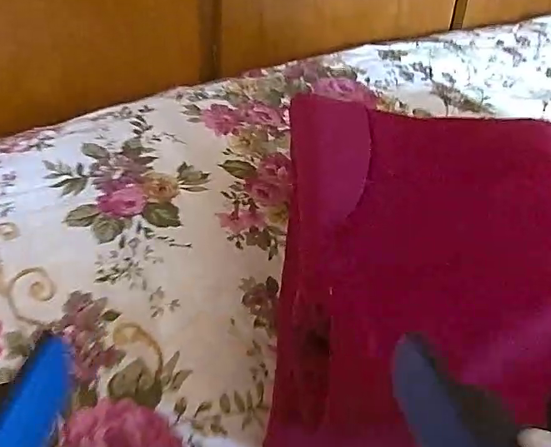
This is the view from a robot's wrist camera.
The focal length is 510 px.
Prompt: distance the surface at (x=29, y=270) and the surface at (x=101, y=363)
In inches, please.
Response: 3.2 inches

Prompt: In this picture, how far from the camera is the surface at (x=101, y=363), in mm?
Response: 247 millimeters

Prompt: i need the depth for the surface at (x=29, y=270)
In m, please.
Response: 0.282 meters

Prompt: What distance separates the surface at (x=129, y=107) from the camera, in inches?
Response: 16.9 inches

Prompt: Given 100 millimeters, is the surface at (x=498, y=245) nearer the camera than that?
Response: no

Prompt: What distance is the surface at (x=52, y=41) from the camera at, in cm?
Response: 41.8 centimeters

